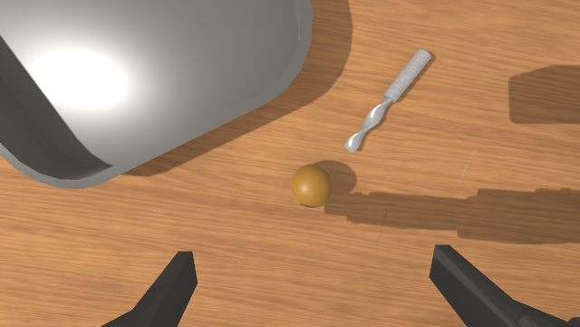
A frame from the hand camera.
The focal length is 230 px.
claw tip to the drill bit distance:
111 mm
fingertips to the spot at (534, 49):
145 mm to the right, 98 mm up, 75 mm forward
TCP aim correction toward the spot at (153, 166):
109 mm to the left, 20 mm up
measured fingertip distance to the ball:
52 mm
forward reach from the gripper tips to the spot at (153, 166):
79 mm
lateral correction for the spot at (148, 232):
Left
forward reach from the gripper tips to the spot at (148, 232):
80 mm
